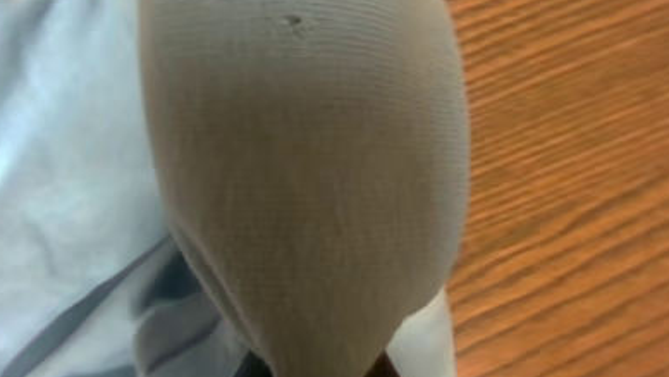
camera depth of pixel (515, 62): 18.2 centimeters
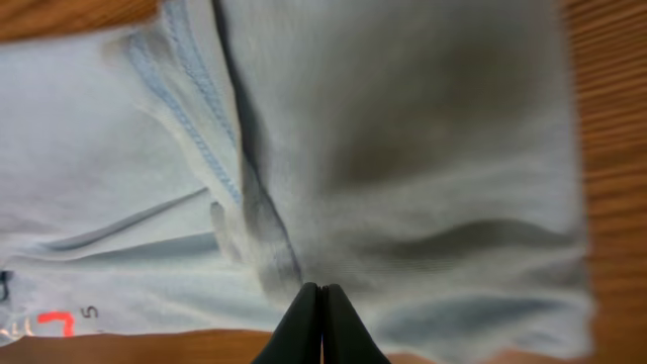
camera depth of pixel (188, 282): 19.7 centimeters
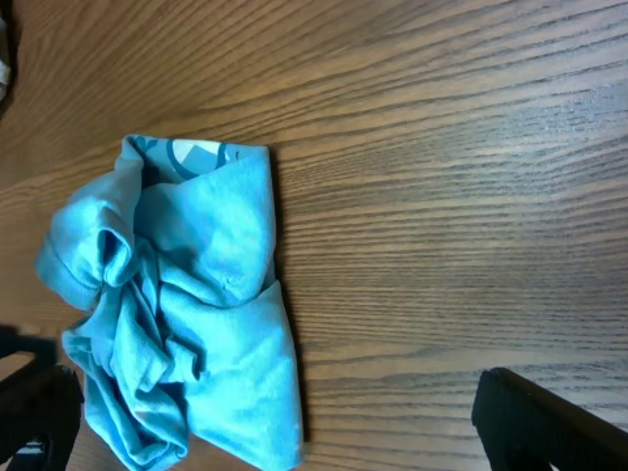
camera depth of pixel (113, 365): 27.6 centimeters
